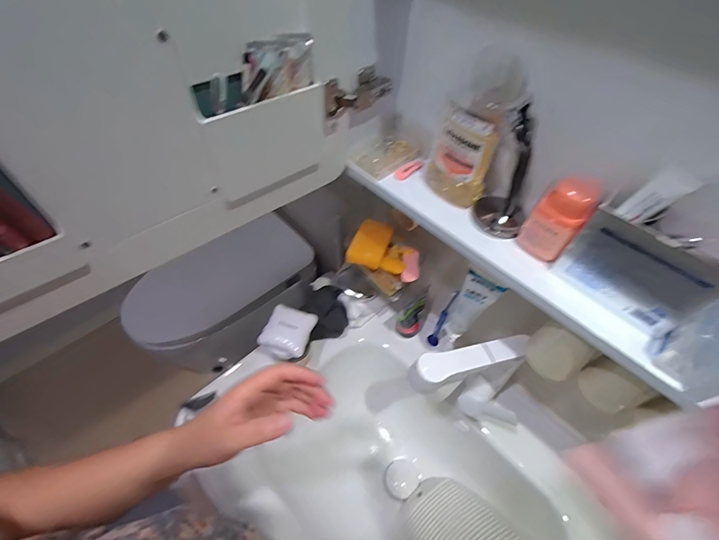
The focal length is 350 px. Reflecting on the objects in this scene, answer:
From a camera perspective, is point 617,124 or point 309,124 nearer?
point 309,124

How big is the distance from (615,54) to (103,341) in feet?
6.516

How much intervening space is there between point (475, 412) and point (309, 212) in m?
0.769

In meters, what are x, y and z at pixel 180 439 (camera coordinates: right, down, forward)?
(-0.160, 0.152, 0.312)

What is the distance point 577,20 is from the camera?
1.702 feet

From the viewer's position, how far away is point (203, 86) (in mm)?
305

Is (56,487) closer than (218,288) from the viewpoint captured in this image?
Yes

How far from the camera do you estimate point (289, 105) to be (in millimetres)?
352

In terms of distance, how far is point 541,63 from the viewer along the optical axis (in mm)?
547

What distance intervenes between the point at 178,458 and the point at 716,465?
1.183 ft

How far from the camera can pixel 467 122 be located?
37.1 cm

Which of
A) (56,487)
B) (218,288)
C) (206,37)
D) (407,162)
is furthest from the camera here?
(218,288)

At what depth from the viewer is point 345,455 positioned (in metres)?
0.684

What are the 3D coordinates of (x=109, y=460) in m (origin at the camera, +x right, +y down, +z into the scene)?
(-0.227, 0.173, 0.316)

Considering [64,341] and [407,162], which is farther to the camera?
[64,341]

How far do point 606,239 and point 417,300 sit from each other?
0.352 m

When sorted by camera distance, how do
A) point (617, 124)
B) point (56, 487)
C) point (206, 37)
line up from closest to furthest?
point (206, 37)
point (56, 487)
point (617, 124)

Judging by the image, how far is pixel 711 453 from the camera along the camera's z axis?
155 millimetres

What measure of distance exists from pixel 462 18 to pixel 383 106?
6.24 inches

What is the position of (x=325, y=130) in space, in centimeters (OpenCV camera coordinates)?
(-4.1, -16.8, 41.9)

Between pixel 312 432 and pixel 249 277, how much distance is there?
2.138ft

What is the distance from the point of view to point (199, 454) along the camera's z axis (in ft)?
0.992

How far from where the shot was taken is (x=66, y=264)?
1.016ft
